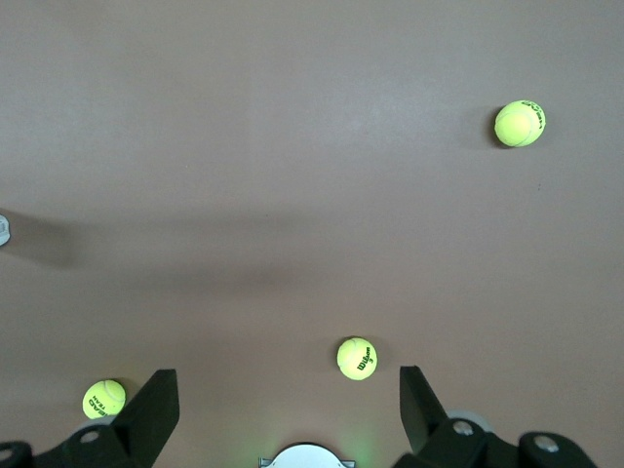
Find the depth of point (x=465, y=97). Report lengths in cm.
58.2

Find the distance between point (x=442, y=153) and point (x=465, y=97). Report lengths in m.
0.090

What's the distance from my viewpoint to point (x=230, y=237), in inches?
25.2

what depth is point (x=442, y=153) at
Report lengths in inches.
23.7

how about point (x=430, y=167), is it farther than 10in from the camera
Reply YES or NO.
YES

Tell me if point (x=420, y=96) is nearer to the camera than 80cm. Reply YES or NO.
YES

